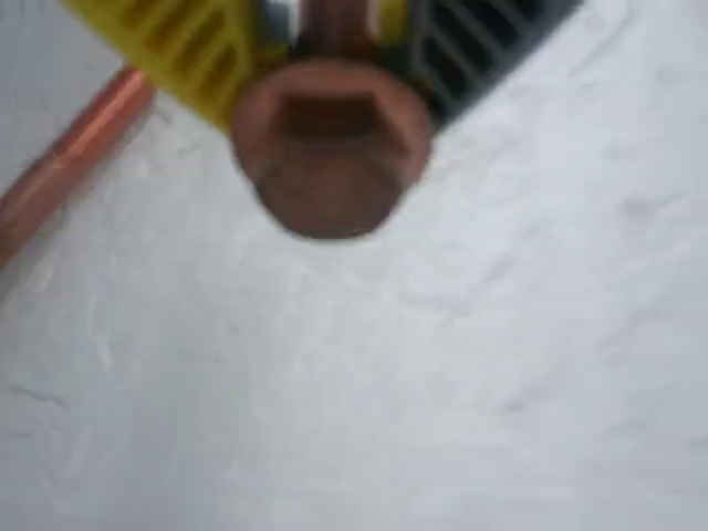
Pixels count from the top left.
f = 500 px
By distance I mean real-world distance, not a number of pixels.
- Give me the direct distance from the point at column 339, row 480 to the point at column 684, row 199.
- 0.21 m
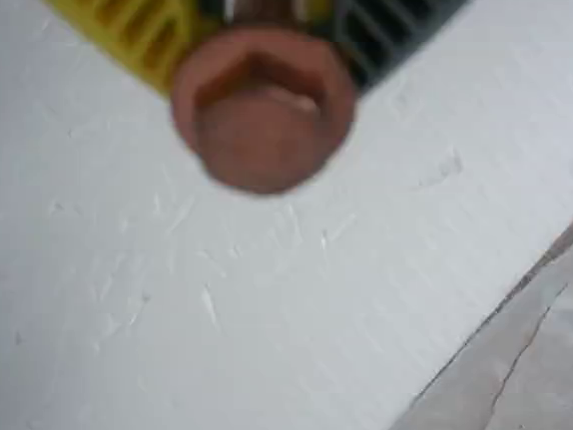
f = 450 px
- Give me the direct distance from the point at column 457, row 384 to the point at column 112, row 369.
- 0.21 m
